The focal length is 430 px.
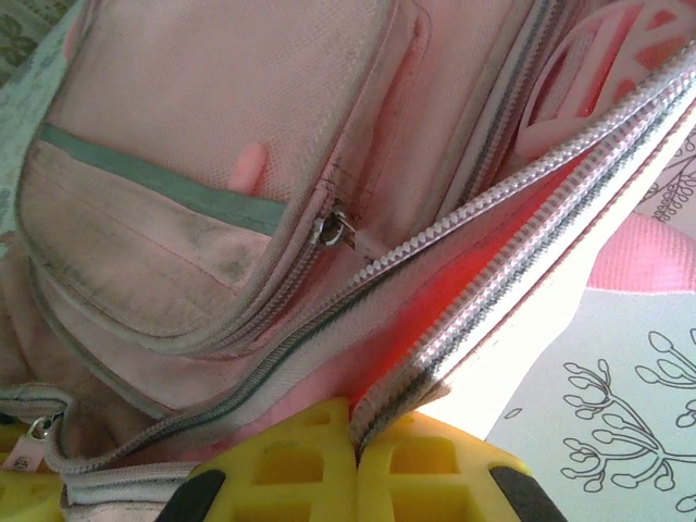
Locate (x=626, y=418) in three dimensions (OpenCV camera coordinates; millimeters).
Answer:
(75, 43, 114)

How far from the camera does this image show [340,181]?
120mm

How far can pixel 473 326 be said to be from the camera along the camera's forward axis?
7.5 cm

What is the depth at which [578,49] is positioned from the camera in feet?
0.332

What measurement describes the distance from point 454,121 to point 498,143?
0.013 metres

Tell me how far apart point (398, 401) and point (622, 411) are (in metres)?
0.078

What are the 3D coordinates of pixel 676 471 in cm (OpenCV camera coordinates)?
(8.2, 5.3, 10.6)

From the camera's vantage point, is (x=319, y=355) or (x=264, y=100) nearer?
(x=319, y=355)

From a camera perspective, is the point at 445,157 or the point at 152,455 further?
the point at 152,455

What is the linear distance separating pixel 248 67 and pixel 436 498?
157mm

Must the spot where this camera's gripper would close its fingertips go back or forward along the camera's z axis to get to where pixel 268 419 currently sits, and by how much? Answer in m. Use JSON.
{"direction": "forward", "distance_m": 0.021}

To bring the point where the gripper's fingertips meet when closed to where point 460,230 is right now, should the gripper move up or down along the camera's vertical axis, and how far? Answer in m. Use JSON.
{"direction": "up", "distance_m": 0.042}

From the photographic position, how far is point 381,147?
12.4 centimetres

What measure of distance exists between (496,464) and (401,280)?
4.4 centimetres

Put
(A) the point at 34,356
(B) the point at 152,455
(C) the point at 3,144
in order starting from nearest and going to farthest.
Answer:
(B) the point at 152,455 → (A) the point at 34,356 → (C) the point at 3,144

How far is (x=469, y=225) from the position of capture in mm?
91

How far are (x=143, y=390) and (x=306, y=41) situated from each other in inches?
5.35

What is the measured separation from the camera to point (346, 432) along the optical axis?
0.075 metres

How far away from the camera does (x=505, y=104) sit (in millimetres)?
109

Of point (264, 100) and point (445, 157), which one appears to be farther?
point (264, 100)

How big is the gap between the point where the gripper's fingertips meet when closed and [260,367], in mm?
34

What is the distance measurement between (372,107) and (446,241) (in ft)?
0.171

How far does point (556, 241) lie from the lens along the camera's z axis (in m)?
0.075

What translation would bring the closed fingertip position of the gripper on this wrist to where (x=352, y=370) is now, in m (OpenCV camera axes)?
(-0.001, -0.010, 0.005)

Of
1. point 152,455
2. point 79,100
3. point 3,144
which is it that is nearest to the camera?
point 152,455

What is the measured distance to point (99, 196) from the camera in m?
0.194

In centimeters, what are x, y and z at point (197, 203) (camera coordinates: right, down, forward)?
(-5.6, -2.1, 15.5)
